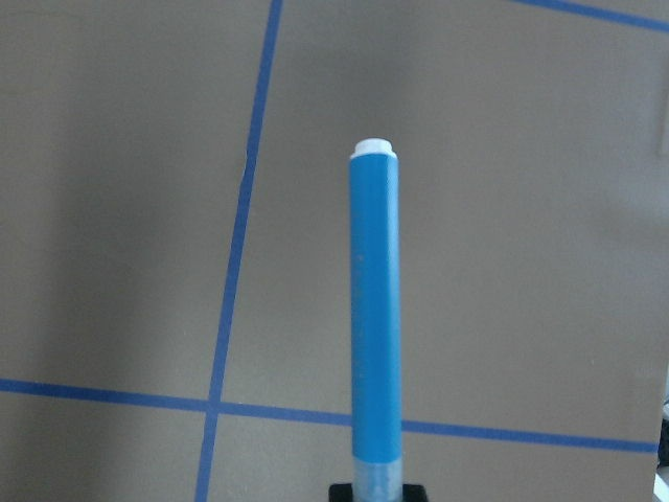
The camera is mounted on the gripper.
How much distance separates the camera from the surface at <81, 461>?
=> Roughly 402 millimeters.
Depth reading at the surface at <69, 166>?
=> Roughly 402 millimeters.
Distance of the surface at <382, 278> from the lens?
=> Roughly 138 millimeters.
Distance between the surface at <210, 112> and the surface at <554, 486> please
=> Roughly 453 millimeters.
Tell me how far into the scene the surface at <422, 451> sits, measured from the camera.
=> Roughly 427 millimeters.
